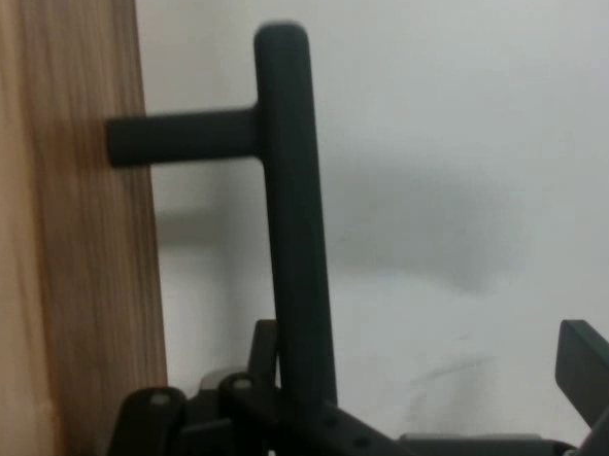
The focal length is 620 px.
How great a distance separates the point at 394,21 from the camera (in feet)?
0.796

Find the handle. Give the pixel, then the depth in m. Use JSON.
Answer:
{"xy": [291, 234], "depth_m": 0.133}

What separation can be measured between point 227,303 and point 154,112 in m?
0.079

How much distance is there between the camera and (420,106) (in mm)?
244

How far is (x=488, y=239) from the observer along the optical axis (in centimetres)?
24.7

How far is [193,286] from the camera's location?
244mm

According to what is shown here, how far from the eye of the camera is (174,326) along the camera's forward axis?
245 millimetres

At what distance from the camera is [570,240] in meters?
0.248

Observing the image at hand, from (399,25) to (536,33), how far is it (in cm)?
5.4

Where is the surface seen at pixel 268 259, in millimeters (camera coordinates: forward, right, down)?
(244, -14, 13)

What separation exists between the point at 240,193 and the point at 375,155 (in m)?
0.055

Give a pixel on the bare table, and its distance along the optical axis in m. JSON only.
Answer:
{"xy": [475, 131], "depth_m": 0.245}

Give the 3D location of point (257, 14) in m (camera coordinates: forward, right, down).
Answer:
(0.241, -0.018, -0.082)

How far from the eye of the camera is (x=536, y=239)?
0.812 feet

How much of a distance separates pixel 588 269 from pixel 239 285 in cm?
13.9

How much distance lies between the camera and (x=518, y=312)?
0.814 feet

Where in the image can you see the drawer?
[74,286]
